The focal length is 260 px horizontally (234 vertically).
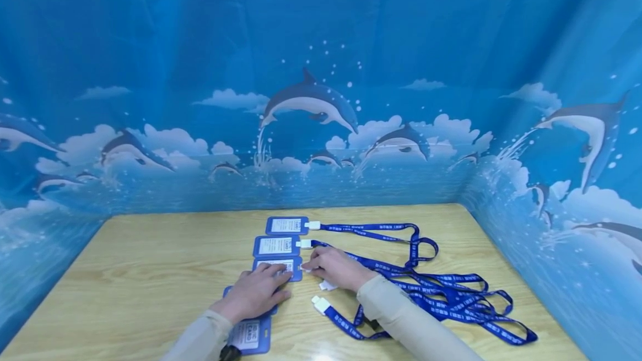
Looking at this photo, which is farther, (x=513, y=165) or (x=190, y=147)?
(x=513, y=165)

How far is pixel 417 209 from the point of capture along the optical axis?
0.764 m

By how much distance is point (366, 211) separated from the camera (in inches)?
29.43

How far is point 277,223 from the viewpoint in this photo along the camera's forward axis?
0.696 meters

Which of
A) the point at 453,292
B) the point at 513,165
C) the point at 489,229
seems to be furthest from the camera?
the point at 489,229

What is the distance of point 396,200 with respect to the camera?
0.764 metres

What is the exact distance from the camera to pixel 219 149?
55.7 centimetres

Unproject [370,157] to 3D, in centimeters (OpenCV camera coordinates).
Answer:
(11.8, -6.0, 61.6)

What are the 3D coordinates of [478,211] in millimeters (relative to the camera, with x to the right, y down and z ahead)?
(440, 96, 729)

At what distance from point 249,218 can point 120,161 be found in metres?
0.323

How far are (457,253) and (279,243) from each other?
1.430 ft

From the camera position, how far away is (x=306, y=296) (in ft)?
1.741

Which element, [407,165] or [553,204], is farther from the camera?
[407,165]

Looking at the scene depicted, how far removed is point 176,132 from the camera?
1.705ft

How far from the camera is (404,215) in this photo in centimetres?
73.8

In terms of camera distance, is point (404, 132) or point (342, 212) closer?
point (404, 132)

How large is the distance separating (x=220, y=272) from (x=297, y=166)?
0.313 meters

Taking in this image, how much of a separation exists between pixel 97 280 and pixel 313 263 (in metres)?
0.452

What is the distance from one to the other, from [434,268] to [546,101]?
0.440 m

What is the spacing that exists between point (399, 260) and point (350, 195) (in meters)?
0.217

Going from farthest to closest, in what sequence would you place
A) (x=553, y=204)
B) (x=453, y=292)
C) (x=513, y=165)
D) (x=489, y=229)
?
(x=489, y=229)
(x=513, y=165)
(x=453, y=292)
(x=553, y=204)

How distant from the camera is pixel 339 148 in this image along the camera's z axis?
586 millimetres

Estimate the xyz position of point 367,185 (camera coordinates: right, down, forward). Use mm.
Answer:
(124, 15, 695)
